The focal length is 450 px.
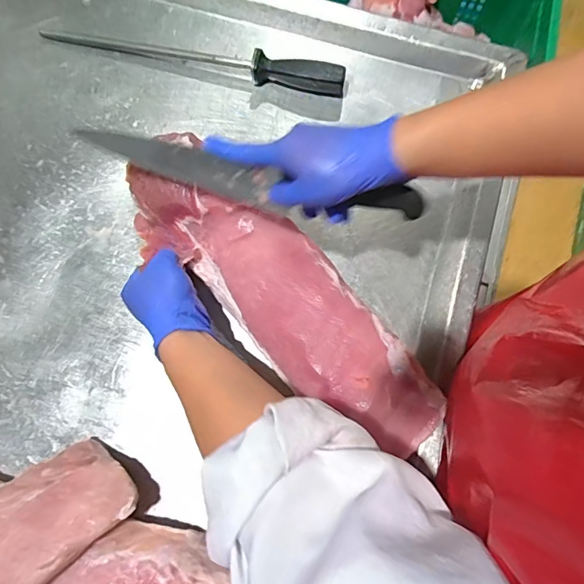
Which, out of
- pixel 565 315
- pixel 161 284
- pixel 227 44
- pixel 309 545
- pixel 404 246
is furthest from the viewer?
pixel 227 44

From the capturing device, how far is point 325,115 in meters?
0.604

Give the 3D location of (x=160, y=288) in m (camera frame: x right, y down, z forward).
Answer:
(-0.128, -0.003, 0.438)

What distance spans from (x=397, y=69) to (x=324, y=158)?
31.4 cm

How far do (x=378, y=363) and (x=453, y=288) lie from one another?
0.139 m

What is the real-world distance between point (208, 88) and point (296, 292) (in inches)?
12.77

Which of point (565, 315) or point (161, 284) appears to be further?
point (161, 284)

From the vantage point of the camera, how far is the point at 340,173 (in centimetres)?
37.8

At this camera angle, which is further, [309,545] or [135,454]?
[135,454]

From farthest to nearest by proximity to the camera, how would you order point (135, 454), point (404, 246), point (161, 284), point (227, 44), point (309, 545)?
point (227, 44) → point (404, 246) → point (135, 454) → point (161, 284) → point (309, 545)

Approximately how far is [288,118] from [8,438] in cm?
51.7

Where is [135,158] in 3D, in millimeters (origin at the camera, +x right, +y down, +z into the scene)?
(-160, -137, 464)

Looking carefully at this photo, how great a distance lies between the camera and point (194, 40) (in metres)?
0.626

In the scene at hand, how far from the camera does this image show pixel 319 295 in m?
0.480

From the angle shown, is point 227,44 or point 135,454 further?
point 227,44

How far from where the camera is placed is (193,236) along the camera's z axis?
52.1cm

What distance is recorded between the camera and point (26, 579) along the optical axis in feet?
1.314

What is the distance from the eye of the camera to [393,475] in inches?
11.27

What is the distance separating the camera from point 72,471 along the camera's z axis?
45.2 cm

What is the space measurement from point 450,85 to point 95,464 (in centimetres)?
63.3

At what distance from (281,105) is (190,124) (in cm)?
12.5

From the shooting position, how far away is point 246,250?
50.2cm

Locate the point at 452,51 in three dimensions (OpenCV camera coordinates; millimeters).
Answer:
(212, -318, 597)
